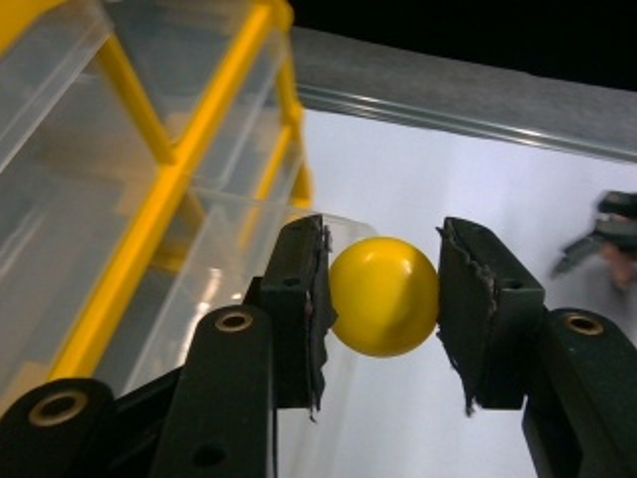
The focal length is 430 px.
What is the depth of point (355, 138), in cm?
48.0
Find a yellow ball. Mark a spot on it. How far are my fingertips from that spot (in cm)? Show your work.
Where the fingertips would meet: at (379, 268), depth ≈ 11.4 cm
Yellow ball: at (385, 279), depth ≈ 8.9 cm
Forward = object depth - fingertip depth = 8.9 - 11.4 = -2.5 cm
Right of the fingertips ≈ -0.1 cm
Down from the fingertips ≈ 0.1 cm
Distance = sqrt(forward^2 + right^2 + down^2) = sqrt((-2.5)^2 + (-0.1)^2 + 0.1^2) = 2.5 cm
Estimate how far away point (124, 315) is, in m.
0.189
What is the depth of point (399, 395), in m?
0.346
